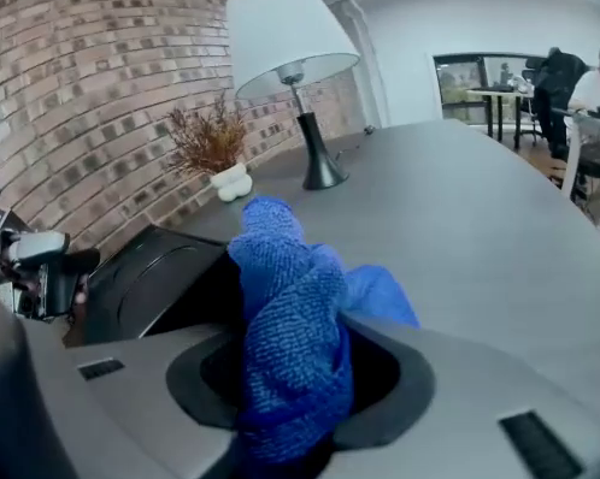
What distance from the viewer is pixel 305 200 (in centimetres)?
31.3

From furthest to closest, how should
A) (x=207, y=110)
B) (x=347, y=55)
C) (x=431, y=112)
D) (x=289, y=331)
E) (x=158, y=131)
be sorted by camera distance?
1. (x=431, y=112)
2. (x=207, y=110)
3. (x=158, y=131)
4. (x=347, y=55)
5. (x=289, y=331)

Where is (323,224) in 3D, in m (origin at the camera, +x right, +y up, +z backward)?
(0.031, 0.020, -0.237)

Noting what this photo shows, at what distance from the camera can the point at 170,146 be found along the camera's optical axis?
51.4 cm

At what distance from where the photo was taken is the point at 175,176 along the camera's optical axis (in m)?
0.55

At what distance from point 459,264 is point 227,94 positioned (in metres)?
1.00

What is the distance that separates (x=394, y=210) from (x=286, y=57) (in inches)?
9.04

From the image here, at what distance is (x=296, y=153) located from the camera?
0.68 metres

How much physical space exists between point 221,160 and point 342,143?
413 millimetres

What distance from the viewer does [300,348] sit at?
3.04 inches

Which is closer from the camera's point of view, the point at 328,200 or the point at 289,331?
the point at 289,331

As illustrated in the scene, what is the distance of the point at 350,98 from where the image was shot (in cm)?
211.4

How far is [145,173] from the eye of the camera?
0.46 metres

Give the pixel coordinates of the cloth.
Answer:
[286, 279]

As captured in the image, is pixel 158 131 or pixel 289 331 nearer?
pixel 289 331

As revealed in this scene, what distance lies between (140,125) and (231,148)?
402 millimetres

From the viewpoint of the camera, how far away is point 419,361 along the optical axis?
5.3cm

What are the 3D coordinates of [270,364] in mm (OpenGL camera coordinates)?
(-13, -58, -76)
